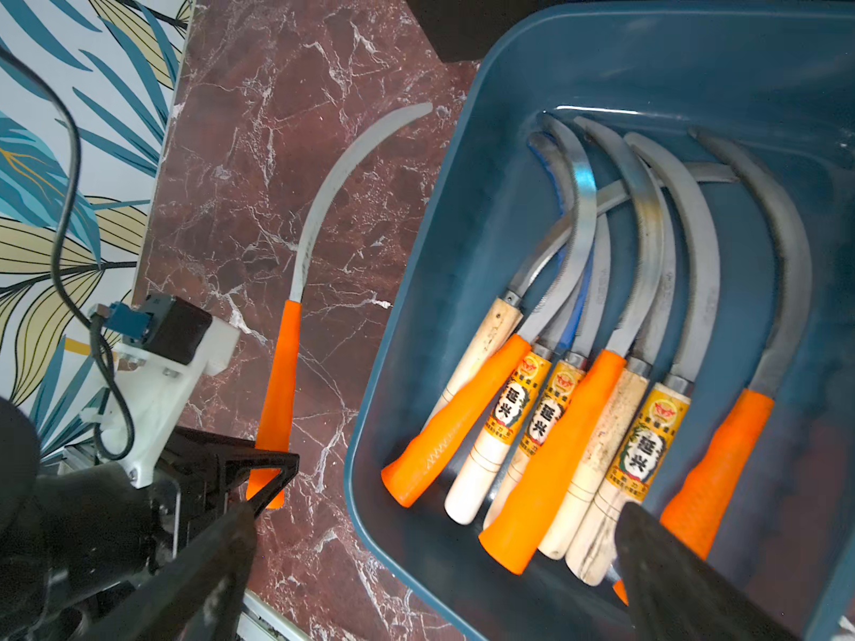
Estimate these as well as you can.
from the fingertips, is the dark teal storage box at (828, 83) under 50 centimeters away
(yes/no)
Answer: Yes
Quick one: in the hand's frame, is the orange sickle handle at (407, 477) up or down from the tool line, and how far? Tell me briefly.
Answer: Go 13.1 centimeters down.
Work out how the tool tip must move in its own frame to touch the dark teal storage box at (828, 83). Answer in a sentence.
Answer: Move the gripper 21.2 centimeters right, 10.6 centimeters up and 16.5 centimeters forward.
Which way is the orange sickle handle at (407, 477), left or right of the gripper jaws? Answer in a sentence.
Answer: Compared with the jaws, the orange sickle handle at (407, 477) is off to the left.
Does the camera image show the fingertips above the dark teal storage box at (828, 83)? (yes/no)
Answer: No.
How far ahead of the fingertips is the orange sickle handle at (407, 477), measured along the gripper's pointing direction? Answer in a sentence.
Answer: In the pointing direction, the distance still to close between the jaws and the orange sickle handle at (407, 477) is 12.6 centimeters.
